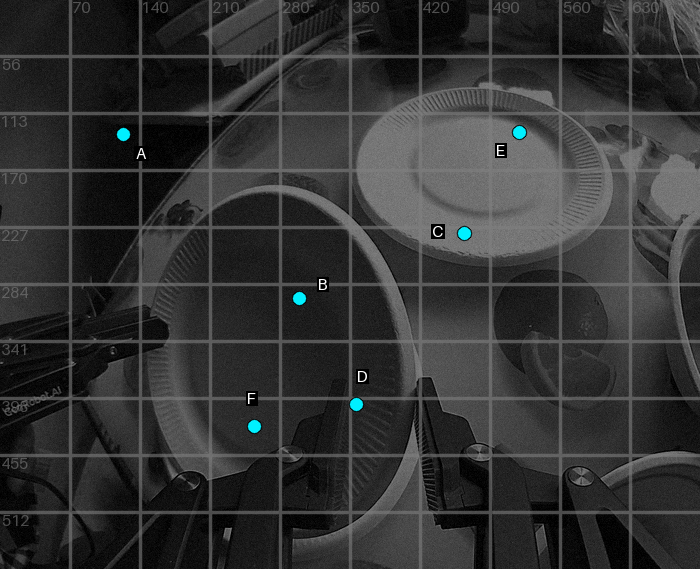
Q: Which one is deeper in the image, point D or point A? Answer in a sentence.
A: Point A sits farther back.
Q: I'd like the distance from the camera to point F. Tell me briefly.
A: 0.150 metres, roughly.
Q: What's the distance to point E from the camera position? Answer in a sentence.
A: I'd estimate 0.210 metres.
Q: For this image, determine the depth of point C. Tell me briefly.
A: Around 0.181 metres.
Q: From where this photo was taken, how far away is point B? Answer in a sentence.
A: It's roughly 0.152 metres from the lens.
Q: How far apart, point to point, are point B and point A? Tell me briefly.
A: Estimated: 1.085 metres.
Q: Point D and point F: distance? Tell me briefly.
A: Roughly 0.062 metres in a straight line.
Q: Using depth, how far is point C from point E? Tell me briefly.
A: Estimated: 0.108 metres.
